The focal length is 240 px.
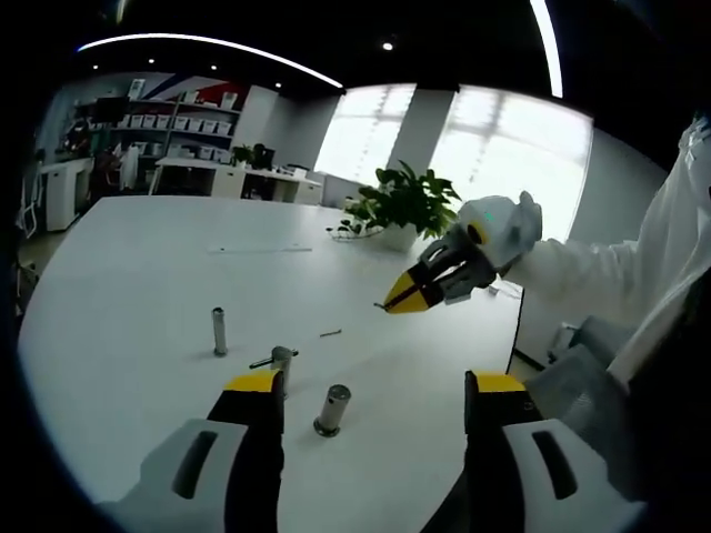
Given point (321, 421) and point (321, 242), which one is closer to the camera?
point (321, 421)

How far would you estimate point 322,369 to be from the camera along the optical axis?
274 millimetres

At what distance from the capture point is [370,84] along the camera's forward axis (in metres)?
3.15

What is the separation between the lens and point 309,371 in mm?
262

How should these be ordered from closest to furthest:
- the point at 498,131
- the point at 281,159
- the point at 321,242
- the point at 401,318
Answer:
1. the point at 401,318
2. the point at 321,242
3. the point at 498,131
4. the point at 281,159

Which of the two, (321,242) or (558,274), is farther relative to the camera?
(321,242)

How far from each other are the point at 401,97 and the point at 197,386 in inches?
154.18

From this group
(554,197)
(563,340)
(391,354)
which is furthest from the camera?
(554,197)

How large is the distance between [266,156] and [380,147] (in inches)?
71.03

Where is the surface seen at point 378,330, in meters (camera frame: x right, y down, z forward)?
(0.011, 0.101, 0.395)

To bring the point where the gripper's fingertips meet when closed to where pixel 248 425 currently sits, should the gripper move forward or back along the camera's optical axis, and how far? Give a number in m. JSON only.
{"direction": "back", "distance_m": 0.055}

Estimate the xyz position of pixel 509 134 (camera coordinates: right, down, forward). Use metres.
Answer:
(1.517, -1.505, 1.952)

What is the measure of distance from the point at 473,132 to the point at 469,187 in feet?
2.29

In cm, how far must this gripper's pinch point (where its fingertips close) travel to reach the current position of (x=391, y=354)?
24.1

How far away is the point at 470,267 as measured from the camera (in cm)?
24.5

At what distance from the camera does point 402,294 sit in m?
0.27

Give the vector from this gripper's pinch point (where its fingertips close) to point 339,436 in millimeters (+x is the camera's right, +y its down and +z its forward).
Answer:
(-36, 108, 77)

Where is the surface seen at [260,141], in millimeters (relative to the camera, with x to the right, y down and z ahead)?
(-2508, -2927, 4298)

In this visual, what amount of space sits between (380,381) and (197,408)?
0.740 feet

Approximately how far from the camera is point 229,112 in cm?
340.6

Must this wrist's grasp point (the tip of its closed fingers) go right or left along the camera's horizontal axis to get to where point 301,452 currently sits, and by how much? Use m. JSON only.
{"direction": "left", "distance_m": 0.068}

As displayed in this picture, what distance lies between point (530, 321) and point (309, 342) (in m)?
2.36

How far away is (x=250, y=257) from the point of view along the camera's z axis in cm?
47.6

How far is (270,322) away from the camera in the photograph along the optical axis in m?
0.32

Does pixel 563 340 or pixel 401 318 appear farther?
pixel 563 340

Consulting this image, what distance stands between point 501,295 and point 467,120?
241.4cm

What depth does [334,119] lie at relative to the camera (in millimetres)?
3790
